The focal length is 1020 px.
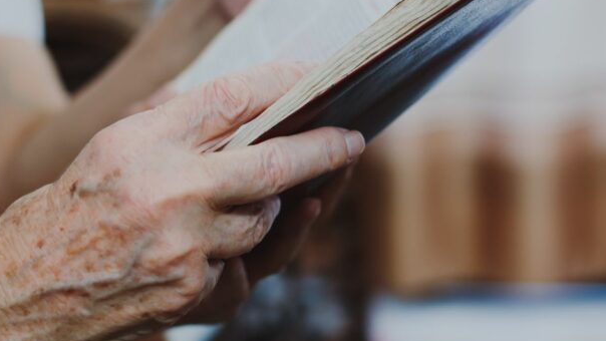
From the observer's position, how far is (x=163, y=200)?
429mm

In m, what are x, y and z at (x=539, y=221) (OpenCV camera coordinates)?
(0.42, 0.09, 1.85)

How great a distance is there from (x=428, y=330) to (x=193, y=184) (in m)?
1.53

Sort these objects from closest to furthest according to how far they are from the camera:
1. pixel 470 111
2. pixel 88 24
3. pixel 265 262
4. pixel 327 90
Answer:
pixel 327 90 < pixel 265 262 < pixel 88 24 < pixel 470 111

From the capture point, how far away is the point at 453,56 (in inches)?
22.0

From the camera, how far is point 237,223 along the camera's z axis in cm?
46

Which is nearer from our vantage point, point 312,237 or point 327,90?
point 327,90

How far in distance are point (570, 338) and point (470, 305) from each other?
0.67 ft

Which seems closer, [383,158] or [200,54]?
[200,54]

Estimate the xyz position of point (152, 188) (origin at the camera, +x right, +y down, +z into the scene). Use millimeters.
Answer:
(-64, 7, 429)

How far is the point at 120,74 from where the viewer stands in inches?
31.7

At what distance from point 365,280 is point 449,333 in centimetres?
25

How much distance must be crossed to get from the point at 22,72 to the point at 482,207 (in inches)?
46.1

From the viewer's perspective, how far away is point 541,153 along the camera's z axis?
1.83 meters

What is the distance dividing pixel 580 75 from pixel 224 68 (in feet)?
4.17

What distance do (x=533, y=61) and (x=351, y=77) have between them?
142 centimetres

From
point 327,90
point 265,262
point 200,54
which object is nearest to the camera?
point 327,90

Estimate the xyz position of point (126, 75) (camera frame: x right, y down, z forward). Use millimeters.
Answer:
(-140, -75, 800)

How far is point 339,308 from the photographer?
168 cm

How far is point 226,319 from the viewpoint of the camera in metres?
0.60

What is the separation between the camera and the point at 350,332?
66.0 inches

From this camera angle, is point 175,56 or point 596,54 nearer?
point 175,56

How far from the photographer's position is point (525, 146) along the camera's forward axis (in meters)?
1.83
